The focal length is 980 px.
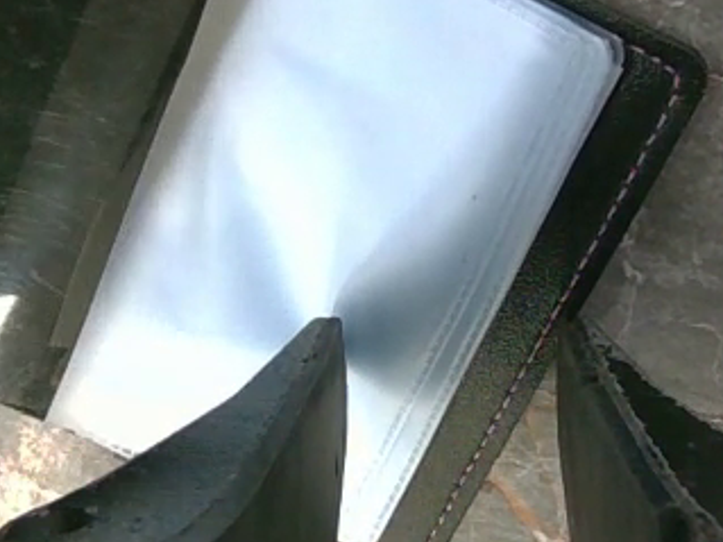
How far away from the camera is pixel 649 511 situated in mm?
76

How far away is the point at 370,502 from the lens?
16.5cm

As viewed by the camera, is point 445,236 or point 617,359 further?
point 445,236

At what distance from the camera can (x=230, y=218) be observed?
0.152 metres

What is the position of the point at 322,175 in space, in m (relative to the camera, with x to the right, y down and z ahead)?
(-0.005, -0.014, 0.146)

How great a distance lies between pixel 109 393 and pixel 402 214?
6.1 cm

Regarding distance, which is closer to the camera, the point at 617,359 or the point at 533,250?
the point at 617,359

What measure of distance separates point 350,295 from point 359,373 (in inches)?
0.52

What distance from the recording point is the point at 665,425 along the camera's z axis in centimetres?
9.8

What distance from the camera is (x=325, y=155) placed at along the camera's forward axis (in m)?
0.145

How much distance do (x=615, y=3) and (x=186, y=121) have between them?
65 mm

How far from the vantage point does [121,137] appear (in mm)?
148

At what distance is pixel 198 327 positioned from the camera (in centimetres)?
16.0

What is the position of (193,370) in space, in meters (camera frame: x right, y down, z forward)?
(-0.027, 0.016, 0.163)

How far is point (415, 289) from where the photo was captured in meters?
0.149

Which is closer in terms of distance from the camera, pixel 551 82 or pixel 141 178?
pixel 551 82

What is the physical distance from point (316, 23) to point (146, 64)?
26mm

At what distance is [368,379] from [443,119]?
44 mm

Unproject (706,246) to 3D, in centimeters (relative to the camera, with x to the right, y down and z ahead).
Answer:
(5.1, -0.4, 14.1)

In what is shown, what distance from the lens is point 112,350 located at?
0.166 metres

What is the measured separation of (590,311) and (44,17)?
0.293 ft
